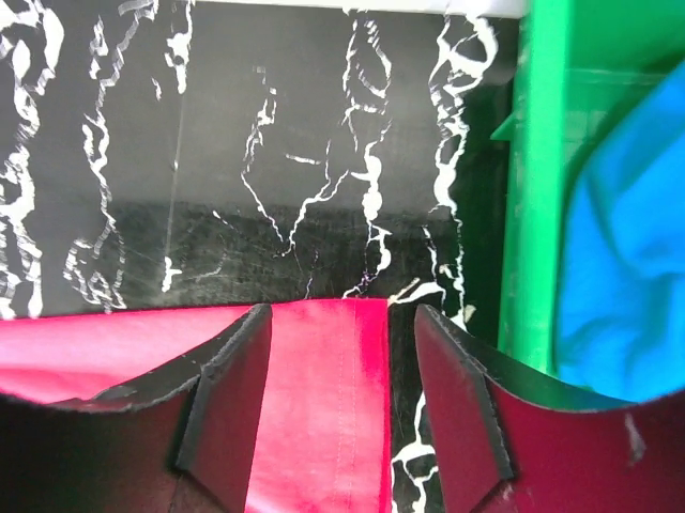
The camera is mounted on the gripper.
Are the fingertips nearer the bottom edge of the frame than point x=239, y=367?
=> no
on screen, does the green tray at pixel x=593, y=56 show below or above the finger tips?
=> above
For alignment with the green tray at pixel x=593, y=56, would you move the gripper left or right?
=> right
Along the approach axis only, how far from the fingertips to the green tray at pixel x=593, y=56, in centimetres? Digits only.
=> 9.8
